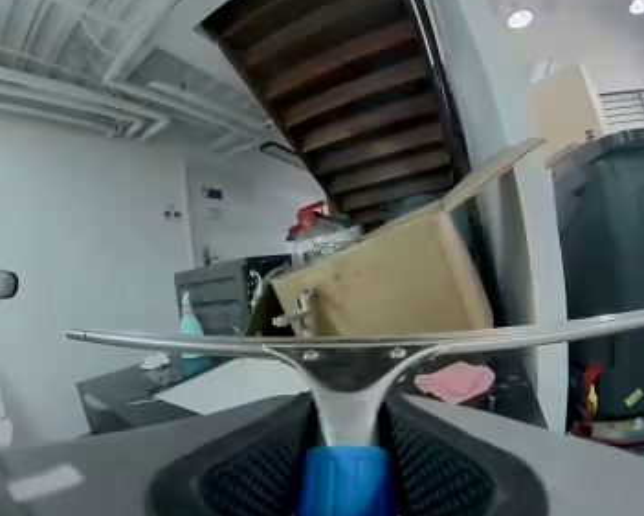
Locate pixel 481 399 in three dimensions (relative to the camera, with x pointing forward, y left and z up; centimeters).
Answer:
(30.3, -20.6, -18.7)

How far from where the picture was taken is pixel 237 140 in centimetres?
297.9

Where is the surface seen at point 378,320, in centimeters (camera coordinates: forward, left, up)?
(66.5, -14.0, -15.5)

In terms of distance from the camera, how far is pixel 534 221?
636mm

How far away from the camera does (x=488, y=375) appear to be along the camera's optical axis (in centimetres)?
34.6

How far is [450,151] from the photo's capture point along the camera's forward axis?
2.04 m

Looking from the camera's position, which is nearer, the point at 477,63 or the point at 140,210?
the point at 477,63

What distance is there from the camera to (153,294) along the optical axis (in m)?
2.29

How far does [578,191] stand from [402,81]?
55.36 inches

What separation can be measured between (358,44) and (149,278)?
2.45 meters

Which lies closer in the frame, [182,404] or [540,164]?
[182,404]

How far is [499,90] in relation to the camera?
2.144 feet

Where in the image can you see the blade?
(369, 338)

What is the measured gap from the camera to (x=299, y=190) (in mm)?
4229

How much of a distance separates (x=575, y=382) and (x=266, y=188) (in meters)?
3.72

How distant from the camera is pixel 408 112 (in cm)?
182.3

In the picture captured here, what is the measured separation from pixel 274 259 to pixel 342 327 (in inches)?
22.46

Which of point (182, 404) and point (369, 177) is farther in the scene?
point (369, 177)
